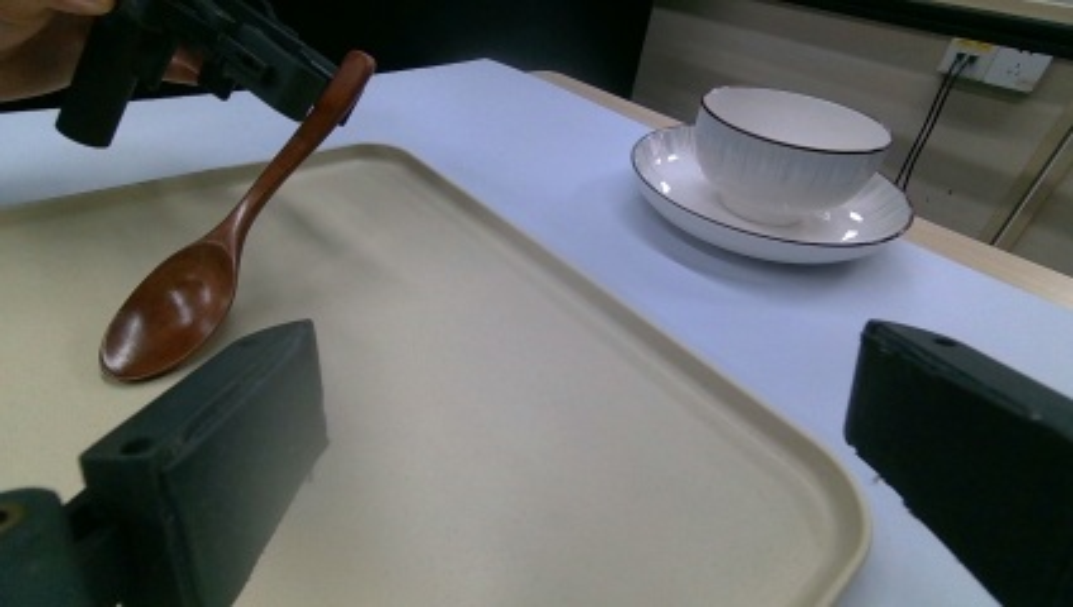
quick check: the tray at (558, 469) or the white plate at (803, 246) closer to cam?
The tray.
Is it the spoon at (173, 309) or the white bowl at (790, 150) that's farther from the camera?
The white bowl.
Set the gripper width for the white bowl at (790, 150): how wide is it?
Approx. 9.8 cm.
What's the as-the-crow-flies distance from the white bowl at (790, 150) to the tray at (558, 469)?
Approx. 21.6 cm.
